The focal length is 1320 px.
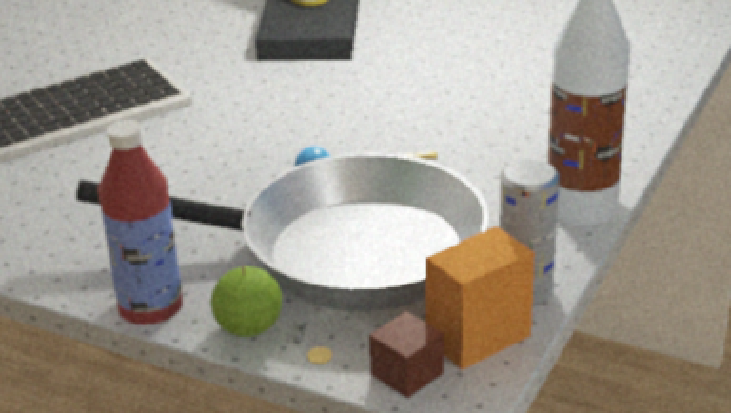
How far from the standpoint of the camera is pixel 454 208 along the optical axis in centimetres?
134.4

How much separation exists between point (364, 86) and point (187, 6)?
356 mm

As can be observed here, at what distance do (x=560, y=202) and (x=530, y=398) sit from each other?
0.261 meters

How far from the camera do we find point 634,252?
2132mm

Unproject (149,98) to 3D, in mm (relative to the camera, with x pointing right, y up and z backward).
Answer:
(-258, 130, -1576)

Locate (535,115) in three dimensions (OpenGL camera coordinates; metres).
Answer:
(0.201, 0.108, -1.544)

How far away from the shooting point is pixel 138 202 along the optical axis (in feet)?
3.805

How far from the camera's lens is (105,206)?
3.841 feet

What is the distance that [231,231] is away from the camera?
53.49 inches

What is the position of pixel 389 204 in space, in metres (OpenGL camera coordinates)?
(0.025, 0.002, -1.383)

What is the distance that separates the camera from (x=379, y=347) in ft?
3.705

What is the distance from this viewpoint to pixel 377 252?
131.0 cm

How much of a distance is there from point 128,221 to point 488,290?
323 millimetres

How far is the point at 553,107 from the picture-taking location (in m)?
1.302

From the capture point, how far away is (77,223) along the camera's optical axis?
4.530 ft
